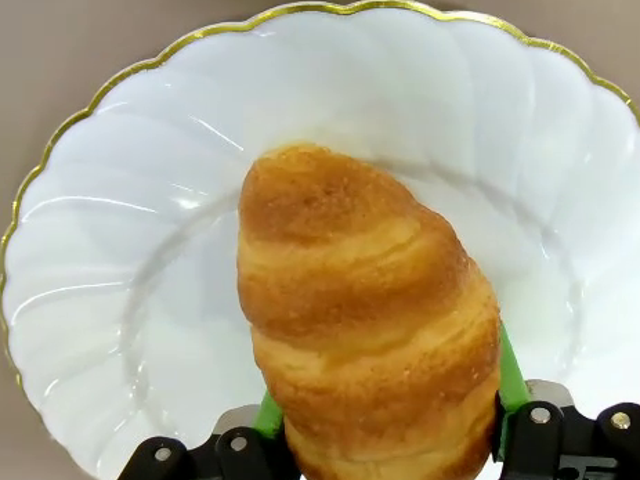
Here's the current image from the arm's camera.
The z-distance from the camera to the white plate at 162,199 is 11.7 centimeters.
The bread at 368,329 sits 9.9 centimeters from the camera.
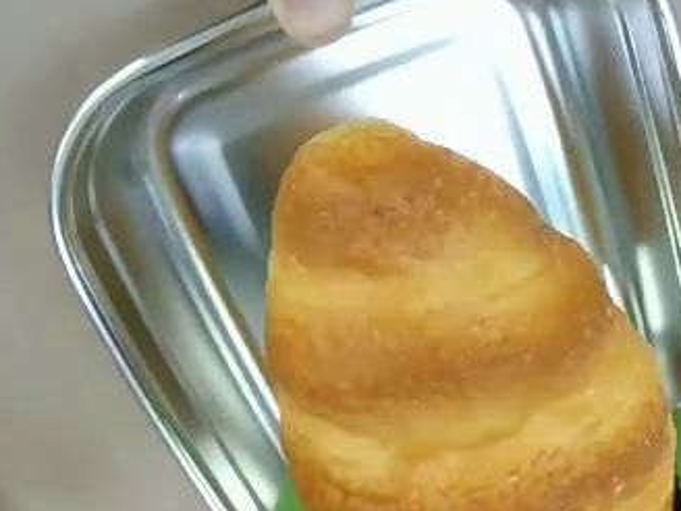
The z-distance from the camera to the bread at 466,414 is 9.0 centimeters.
The container at 652,144 sits 15.0 centimeters from the camera.
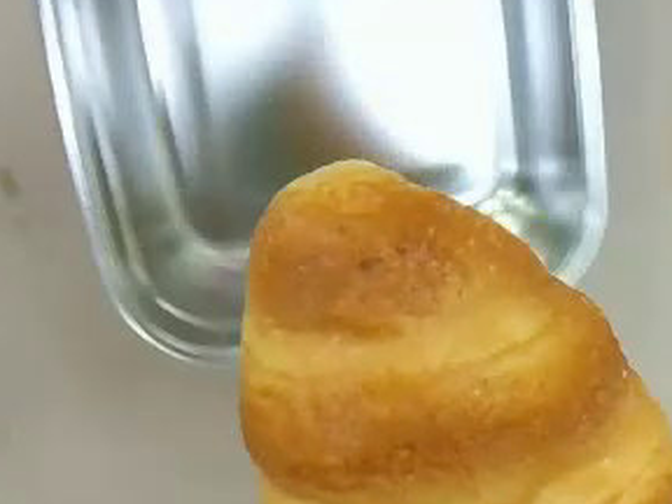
The z-distance from the camera to the spot at pixel 227,150 is 25.1 centimeters.
The spot at pixel 204,463 sits 28.8 centimeters from the camera.
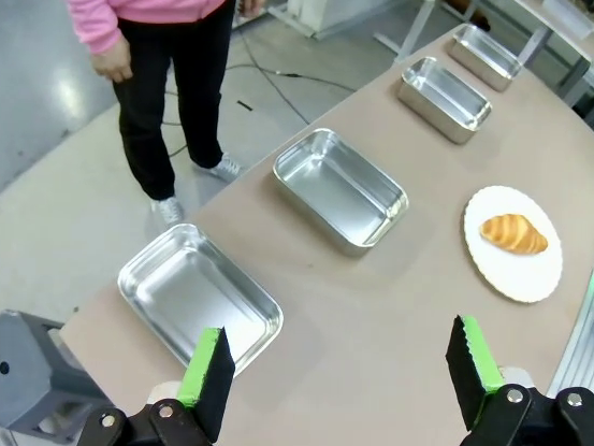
The z-distance from the camera to the spot at pixel 38,135 is 157.3 centimeters.
The croissant at 513,233 sits 57.9 centimeters from the camera.
